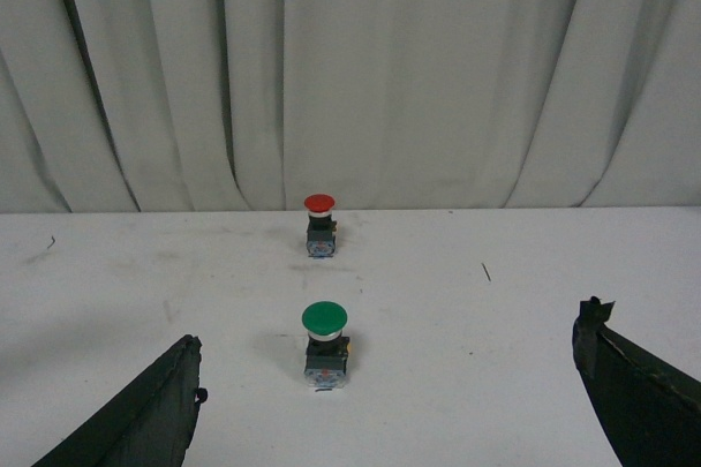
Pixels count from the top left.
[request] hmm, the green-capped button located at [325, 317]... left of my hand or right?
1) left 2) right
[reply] 1
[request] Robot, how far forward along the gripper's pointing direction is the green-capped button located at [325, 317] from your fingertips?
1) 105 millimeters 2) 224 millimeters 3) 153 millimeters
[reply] 2
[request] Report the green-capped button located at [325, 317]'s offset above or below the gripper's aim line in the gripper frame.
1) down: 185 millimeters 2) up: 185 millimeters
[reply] 1
